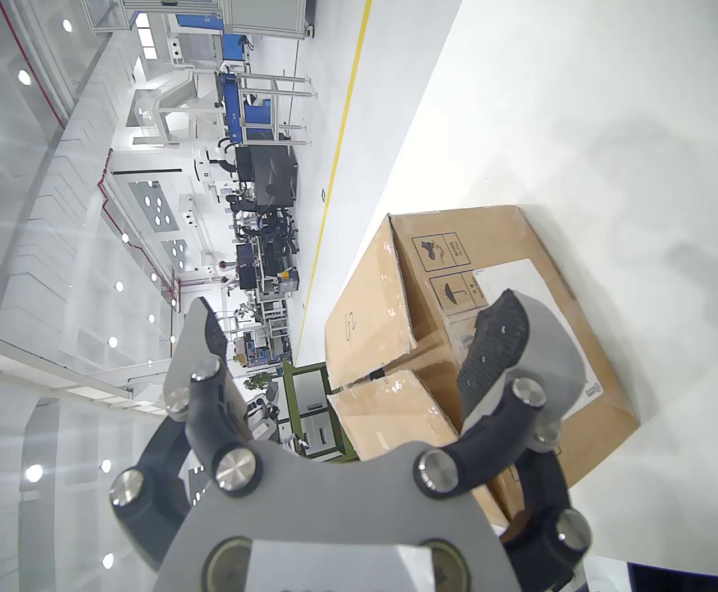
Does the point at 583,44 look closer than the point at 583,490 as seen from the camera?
Yes

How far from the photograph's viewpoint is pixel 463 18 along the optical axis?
288 mm

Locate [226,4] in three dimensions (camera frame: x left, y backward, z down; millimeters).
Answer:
(1091, -2113, -2482)

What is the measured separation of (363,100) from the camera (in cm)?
188.3

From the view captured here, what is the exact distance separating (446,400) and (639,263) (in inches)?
7.40

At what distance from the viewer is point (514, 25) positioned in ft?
0.789

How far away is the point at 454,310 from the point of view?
0.668ft

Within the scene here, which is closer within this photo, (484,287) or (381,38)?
(484,287)

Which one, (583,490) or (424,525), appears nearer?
(424,525)

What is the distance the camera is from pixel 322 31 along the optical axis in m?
2.341

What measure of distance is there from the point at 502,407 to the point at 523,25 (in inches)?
14.06

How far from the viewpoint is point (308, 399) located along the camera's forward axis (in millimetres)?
1957

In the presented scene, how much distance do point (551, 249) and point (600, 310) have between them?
0.233ft

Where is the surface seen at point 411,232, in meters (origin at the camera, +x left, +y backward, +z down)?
(-0.051, -0.226, -0.046)

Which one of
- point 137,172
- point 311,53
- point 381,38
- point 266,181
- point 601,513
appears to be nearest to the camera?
point 601,513

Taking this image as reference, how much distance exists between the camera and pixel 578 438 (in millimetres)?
189

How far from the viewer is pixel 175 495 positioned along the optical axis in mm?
66

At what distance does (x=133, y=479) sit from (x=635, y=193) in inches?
12.74

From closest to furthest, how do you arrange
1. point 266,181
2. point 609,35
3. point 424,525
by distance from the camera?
point 424,525
point 609,35
point 266,181

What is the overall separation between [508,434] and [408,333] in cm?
14.8

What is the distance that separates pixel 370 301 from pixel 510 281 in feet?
0.421

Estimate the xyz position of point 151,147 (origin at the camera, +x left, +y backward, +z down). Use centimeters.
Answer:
(380.5, -484.4, -266.1)

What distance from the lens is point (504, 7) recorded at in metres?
0.243
